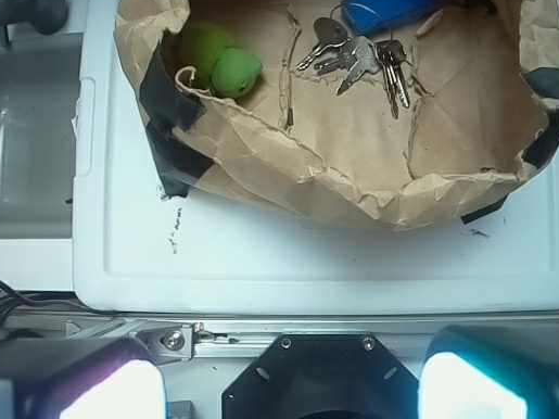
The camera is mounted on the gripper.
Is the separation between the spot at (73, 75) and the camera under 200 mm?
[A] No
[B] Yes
[A] No
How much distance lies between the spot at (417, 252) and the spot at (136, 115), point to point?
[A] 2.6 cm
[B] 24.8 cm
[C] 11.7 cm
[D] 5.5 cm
[B] 24.8 cm
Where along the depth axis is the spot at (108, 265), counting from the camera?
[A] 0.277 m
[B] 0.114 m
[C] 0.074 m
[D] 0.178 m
[A] 0.277 m
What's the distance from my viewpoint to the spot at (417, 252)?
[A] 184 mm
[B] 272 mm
[B] 272 mm
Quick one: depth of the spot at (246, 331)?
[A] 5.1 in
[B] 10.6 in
[B] 10.6 in
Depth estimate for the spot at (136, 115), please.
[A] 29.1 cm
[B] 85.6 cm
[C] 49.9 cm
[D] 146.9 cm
[A] 29.1 cm
